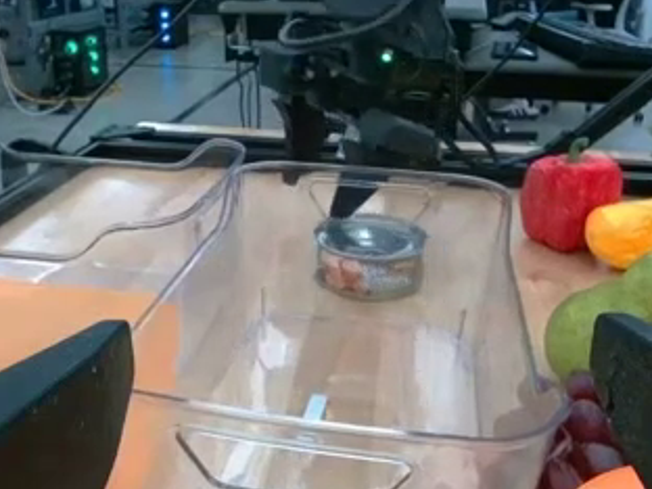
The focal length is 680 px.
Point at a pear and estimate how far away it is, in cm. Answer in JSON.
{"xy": [648, 293], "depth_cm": 34.1}
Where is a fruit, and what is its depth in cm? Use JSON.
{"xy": [630, 226], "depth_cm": 48.5}
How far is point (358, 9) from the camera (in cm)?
44.2
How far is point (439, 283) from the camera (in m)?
0.47
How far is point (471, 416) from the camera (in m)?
0.36
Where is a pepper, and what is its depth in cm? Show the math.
Pixel: (573, 182)
Endpoints: (535, 240), (597, 153)
Apparent size = sqrt((597 - 535)**2 + (240 - 153)**2) = 107 px
Actual size ~ 8.6 cm
Distance from the camera = focal length * actual size / apparent size = 680 * 8.6 / 107 = 54.7 cm
